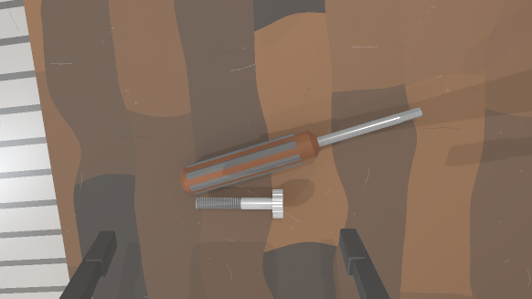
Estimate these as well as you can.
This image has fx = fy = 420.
Question: Gripper tips nearest to the bolt near (x=246, y=203) or point (x=315, y=99)?
Answer: the bolt near (x=246, y=203)

Question: I need to line up with the screwdriver near (x=273, y=155). How far sideways?
Answer: 21 mm to the right

Question: Find the gripper displacement, left-right and up-down in the camera view, that aligns it with point (x=262, y=7).
Answer: 15 mm to the right; 82 mm up

Question: What three-part shift, in the hand's frame, reaches point (x=457, y=285)?
Answer: 118 mm to the right; 54 mm down; 28 mm forward

Question: Along the approach axis, how far is the screwdriver near (x=273, y=155) ahead of the jaws?
Answer: 38 mm

Question: Along the gripper's forward direction, how far do the fingertips have left to point (x=262, y=7)?
Answer: 65 mm

Question: According to the camera on the gripper, do we move up or down to point at the screwdriver near (x=273, y=155)?
Answer: up

